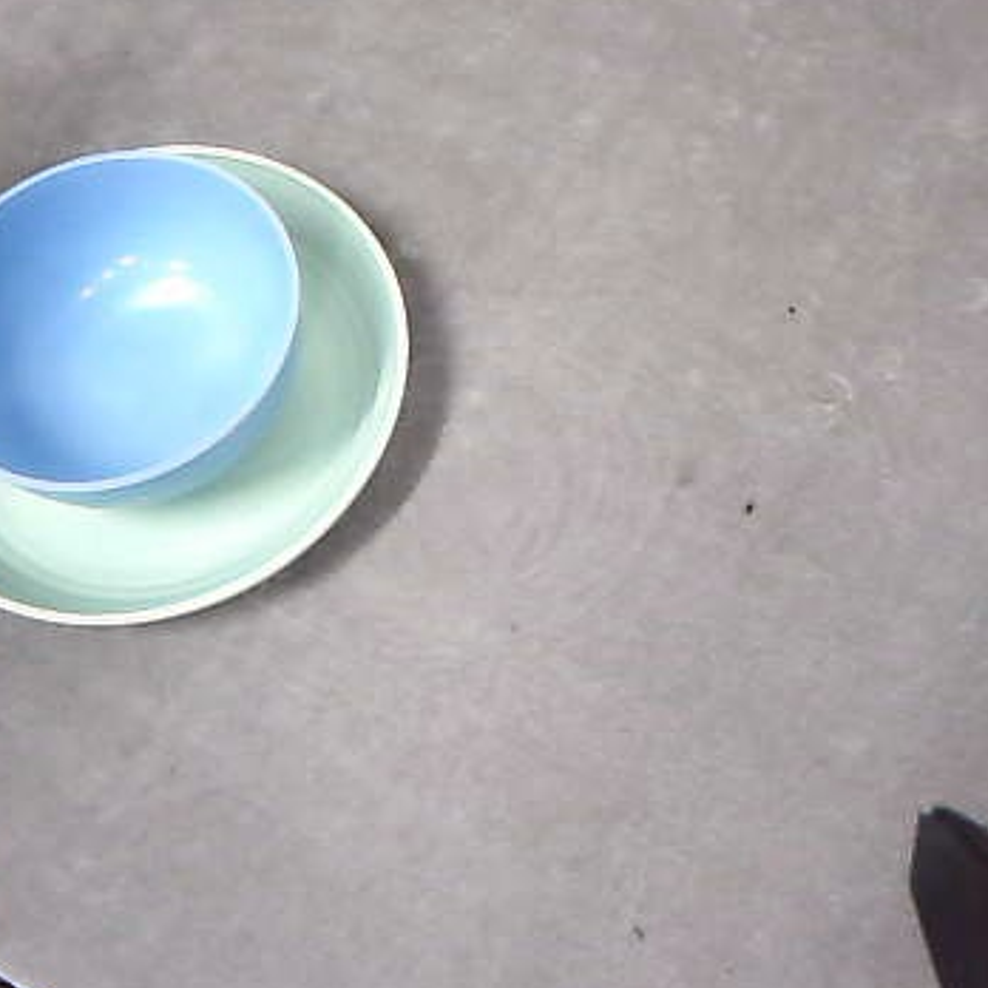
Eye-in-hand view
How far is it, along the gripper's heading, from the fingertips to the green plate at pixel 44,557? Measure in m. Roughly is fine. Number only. 0.33
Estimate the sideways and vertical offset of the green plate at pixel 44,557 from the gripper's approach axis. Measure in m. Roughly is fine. left by 0.15, down by 0.10
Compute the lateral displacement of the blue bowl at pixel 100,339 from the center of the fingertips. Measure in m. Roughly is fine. left by 0.13
